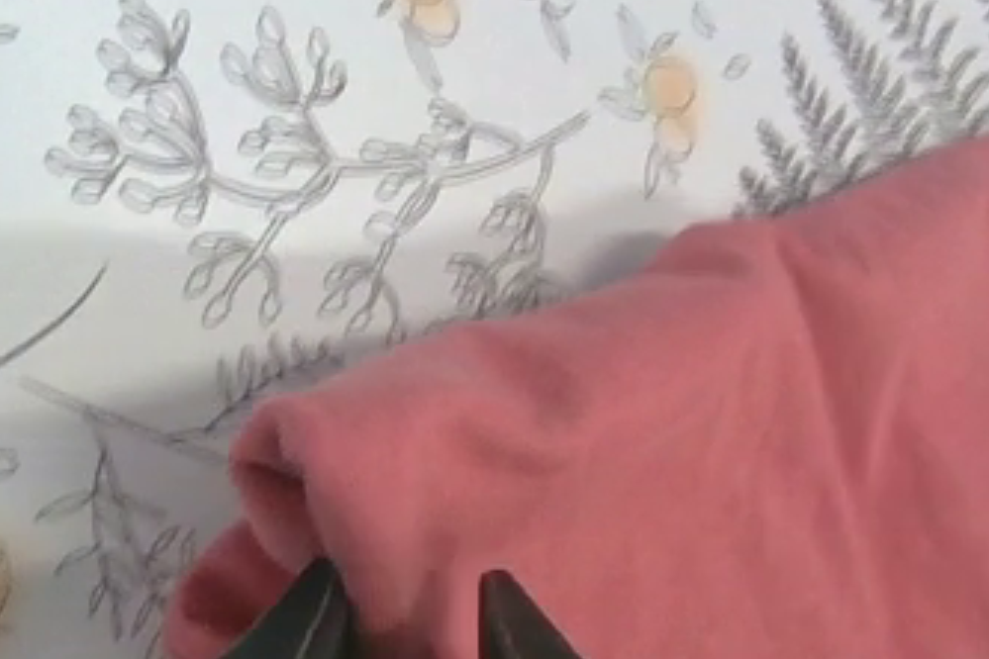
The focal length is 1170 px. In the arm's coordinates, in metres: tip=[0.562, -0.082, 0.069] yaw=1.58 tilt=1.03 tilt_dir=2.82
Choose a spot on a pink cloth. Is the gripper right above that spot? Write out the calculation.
Pink cloth: pixel (913, 485)
Where the gripper would land: (392, 589)
Offset right in the picture ~ 0.120 m
Offset up in the picture ~ 0.017 m
Picture right, in the arm's axes = (cos(yaw), sin(yaw)) = (cos(1.58), sin(1.58)) = (-0.009, 1.000)
Picture up, in the arm's axes = (-sin(yaw), cos(yaw)) = (-1.000, -0.009)
Move = offset right * picture right + offset up * picture up = 0.120 * (-0.009, 1.000) + 0.017 * (-1.000, -0.009) = (-0.018, 0.120) m
Target = tip + move = (0.562, -0.082) + (-0.018, 0.120) = (0.544, 0.038) m
Distance to move = sqrt((-0.018)**2 + 0.120**2) = 0.121 m
Lined up (within 0.02 m)? 0.121 >= 0.02, so no
